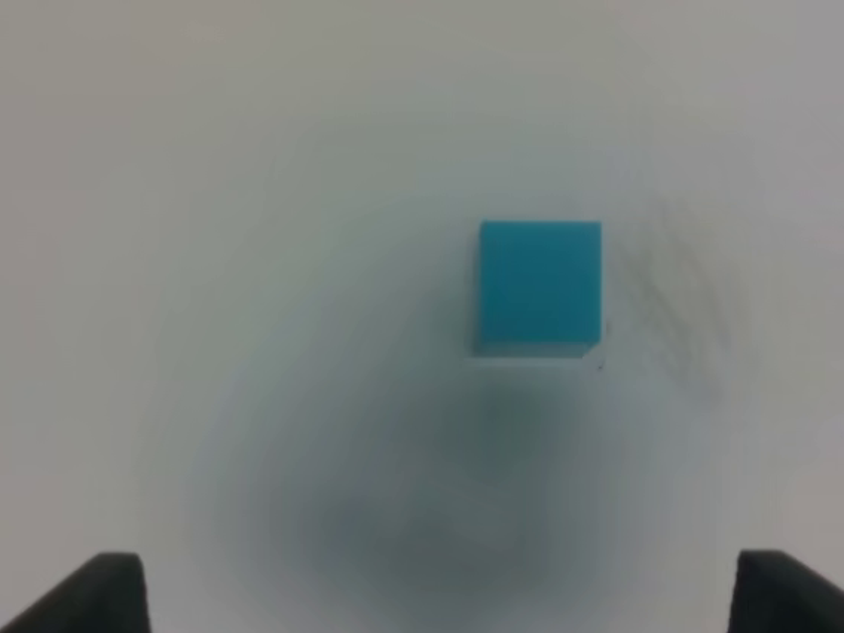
Question: Where does the blue cube sit laterally compared with the fingertips?
Answer: Right 3.6 centimeters

Question: How far is it, along the gripper's heading, from the fingertips to the blue cube?
Answer: About 18.1 centimeters

